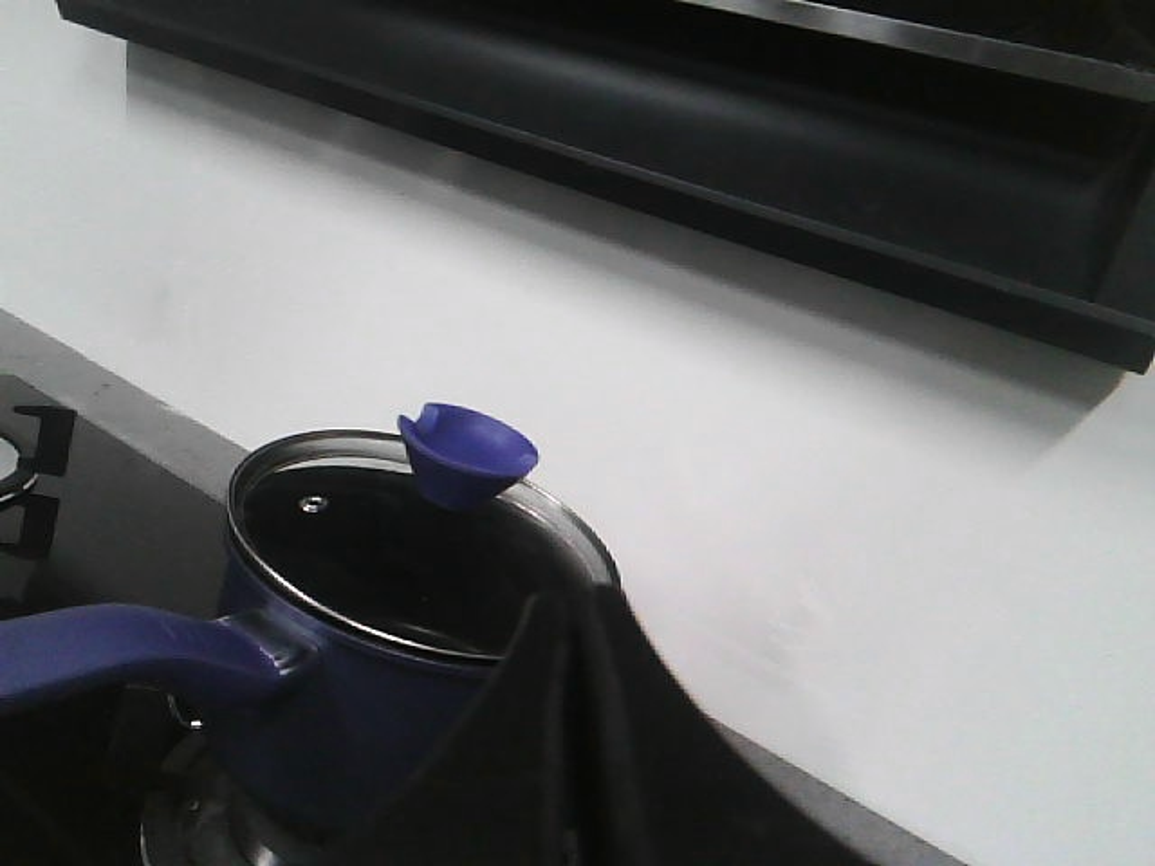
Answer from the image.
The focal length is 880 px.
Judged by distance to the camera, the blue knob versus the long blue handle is farther.
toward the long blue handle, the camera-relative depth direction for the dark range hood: closer
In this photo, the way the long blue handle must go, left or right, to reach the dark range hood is right.
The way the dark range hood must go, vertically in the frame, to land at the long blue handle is down.
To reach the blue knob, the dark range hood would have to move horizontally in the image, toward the left.
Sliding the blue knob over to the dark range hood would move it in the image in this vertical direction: up.
